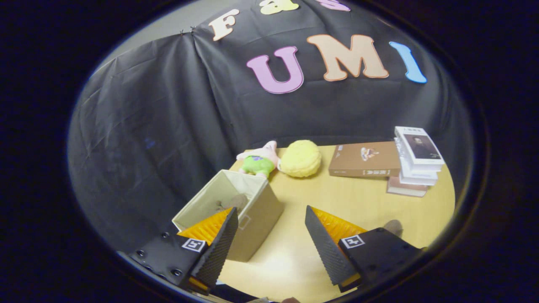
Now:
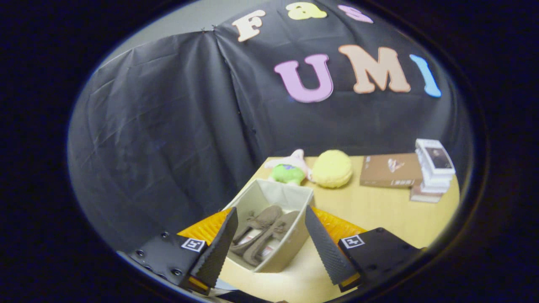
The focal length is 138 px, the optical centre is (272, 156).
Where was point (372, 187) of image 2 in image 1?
[343, 177]
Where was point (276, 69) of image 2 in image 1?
[248, 64]
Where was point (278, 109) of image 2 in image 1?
[252, 102]
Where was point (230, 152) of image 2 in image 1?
[209, 148]
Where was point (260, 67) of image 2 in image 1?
[234, 63]
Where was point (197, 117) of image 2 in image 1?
[176, 116]
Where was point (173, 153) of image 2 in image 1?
[157, 152]
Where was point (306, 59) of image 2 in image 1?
[276, 53]
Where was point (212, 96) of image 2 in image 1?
[190, 95]
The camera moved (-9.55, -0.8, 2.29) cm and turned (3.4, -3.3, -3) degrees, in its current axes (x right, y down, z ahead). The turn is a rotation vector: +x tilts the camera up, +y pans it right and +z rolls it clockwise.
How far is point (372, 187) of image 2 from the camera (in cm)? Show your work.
In image 1: (343, 177)
Lens distortion: too large to triangulate
Estimated depth ≈ 40.7 cm
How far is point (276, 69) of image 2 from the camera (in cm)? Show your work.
In image 1: (248, 64)
Lens distortion: too large to triangulate
Estimated depth ≈ 65.1 cm
